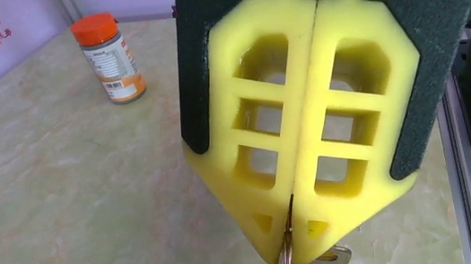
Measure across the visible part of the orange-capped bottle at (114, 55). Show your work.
Actual span ≈ 4.9 cm
Edges: (92, 67), (127, 49)
Span in the image = √((127 - 92)² + (67 - 49)²) = 39 px
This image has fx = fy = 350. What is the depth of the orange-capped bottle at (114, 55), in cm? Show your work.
Distance = focal length · actual span / span in the image = 350 · 4.9 / 39 = 44.0 cm
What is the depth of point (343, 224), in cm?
8.1
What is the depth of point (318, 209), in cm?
8.0
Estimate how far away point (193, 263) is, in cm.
29.1
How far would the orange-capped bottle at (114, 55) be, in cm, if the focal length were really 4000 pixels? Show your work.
Distance = focal length · actual span / span in the image = 4000 · 4.9 / 39 = 502.6 cm
